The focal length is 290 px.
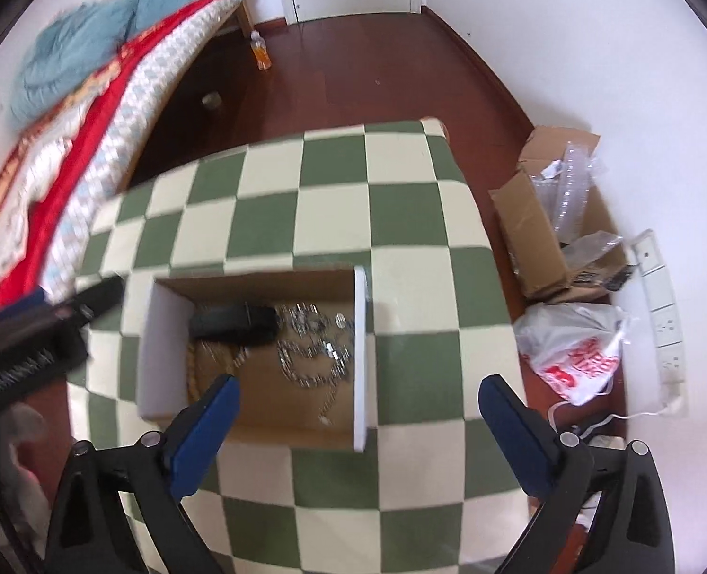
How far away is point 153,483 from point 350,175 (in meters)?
0.308

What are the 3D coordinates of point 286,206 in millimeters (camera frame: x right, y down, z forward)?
(-71, -85, 294)

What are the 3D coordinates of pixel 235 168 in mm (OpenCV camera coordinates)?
(-147, -148, 321)

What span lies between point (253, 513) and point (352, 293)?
0.228 meters

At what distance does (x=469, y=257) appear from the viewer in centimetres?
26.2

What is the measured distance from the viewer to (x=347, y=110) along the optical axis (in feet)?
3.093

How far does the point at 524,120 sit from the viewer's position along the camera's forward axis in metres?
0.829

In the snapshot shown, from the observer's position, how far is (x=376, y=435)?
21.8 centimetres

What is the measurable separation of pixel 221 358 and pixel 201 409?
182 mm

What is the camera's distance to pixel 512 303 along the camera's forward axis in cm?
67.8

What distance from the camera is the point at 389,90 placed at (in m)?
0.977

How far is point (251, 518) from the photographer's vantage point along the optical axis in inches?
7.73

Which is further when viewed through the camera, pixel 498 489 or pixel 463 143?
pixel 463 143

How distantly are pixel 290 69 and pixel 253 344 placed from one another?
1.402 meters

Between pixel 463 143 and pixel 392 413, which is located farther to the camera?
pixel 463 143

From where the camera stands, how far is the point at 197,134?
38.85 inches

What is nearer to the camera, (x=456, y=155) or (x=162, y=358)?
(x=162, y=358)

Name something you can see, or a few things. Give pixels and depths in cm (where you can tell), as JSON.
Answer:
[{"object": "open cardboard box", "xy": [361, 351], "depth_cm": 17.3}, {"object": "wooden bead bracelet", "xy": [191, 365]}, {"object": "small black case", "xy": [234, 325], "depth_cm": 21.6}, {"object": "green-and-cream checkered table", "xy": [267, 200], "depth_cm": 29.9}, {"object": "power strip", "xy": [659, 304]}, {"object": "white printed bag", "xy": [574, 346], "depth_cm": 47.2}]
